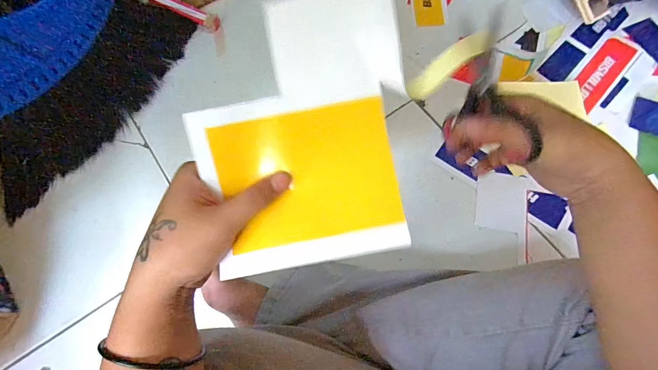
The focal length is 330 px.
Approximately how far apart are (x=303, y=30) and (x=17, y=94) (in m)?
0.516

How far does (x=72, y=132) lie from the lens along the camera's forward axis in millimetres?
520

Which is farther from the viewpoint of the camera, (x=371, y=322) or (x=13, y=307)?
(x=13, y=307)

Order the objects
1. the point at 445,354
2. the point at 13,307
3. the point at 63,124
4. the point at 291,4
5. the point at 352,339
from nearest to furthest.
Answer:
the point at 291,4
the point at 445,354
the point at 352,339
the point at 13,307
the point at 63,124

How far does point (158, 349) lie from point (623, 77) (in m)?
0.725

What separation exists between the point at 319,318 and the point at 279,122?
0.815 feet

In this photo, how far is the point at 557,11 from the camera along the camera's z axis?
1.958 feet

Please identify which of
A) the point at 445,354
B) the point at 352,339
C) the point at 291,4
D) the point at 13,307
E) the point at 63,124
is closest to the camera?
the point at 291,4

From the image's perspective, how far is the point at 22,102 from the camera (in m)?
0.491

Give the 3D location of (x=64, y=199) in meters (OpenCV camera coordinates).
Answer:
(-0.413, 0.023, 0.516)

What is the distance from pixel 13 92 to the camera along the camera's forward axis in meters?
0.480

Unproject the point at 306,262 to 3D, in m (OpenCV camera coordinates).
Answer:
(-0.016, 0.056, 0.241)

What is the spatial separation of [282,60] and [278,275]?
0.273 meters

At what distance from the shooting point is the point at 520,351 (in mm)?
288

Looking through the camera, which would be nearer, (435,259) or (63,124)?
(435,259)

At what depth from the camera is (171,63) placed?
0.587 meters

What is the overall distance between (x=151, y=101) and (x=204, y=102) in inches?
3.46

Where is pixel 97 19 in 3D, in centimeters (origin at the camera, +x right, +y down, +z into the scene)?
(-37.9, -27.1, 54.1)

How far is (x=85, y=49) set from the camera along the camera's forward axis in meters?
0.533

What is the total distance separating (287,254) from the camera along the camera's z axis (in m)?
0.237

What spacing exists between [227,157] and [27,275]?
0.474m

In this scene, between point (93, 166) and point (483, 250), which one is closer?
point (483, 250)

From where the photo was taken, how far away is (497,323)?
300 mm
